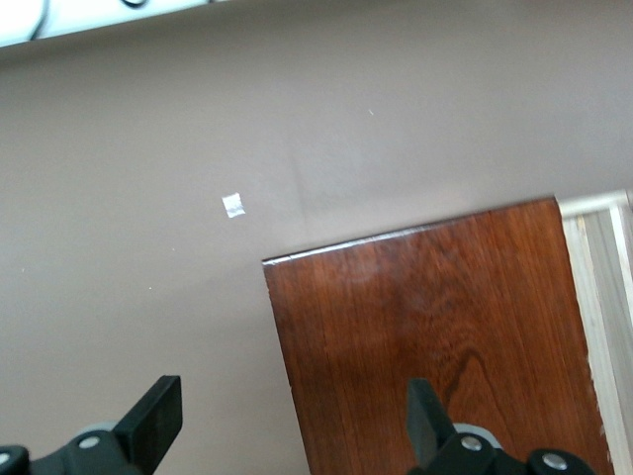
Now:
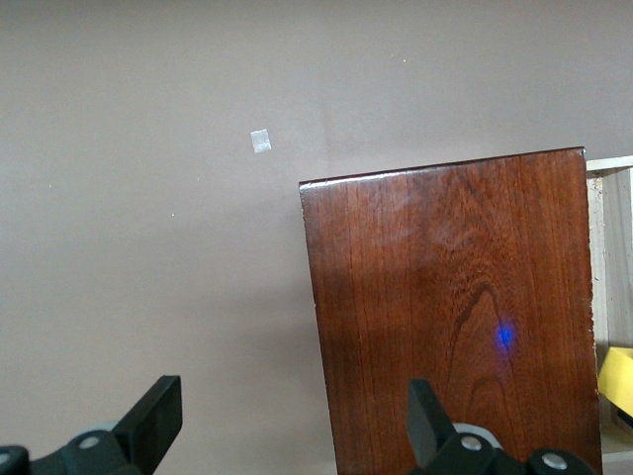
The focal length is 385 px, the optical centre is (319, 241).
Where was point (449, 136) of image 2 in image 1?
[424, 182]
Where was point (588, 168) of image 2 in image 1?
[565, 215]
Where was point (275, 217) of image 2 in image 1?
[255, 280]
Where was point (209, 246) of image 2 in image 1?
[189, 317]
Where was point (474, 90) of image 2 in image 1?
[444, 134]
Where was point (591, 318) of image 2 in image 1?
[590, 375]
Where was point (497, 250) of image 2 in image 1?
[478, 312]
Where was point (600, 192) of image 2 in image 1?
[584, 233]
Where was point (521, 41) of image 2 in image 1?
[485, 82]
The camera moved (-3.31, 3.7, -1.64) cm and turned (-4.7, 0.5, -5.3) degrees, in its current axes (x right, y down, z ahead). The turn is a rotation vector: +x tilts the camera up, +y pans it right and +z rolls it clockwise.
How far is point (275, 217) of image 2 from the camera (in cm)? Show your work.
Match in image 1: (255, 280)
Lens distortion: small
With the camera's turn undone = (255, 280) rotated by (4.7, -0.5, 5.3) degrees = (250, 242)
Disparity in x = 250 - 275 = -25 px
Pixels from centre = 250 - 319 = -69 px
Depth = (focal length × move right - pixels from centre × move ahead) / disparity = (385 × (-3.31) - (-69) × (-1.64)) / (-25) = (-1274.35 - 113.16) / (-25) = -1387.51 / (-25) = 55.5 cm
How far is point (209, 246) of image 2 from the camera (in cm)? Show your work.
Match in image 1: (189, 317)
Lens distortion: small
With the camera's turn undone = (189, 317) rotated by (4.7, -0.5, 5.3) degrees = (182, 273)
Disparity in x = 182 - 209 = -27 px
Pixels from centre = 182 - 319 = -137 px
Depth = (focal length × move right - pixels from centre × move ahead) / disparity = (385 × (-3.31) - (-137) × (-1.64)) / (-27) = (-1274.35 - 224.68) / (-27) = -1499.03 / (-27) = 55.5 cm
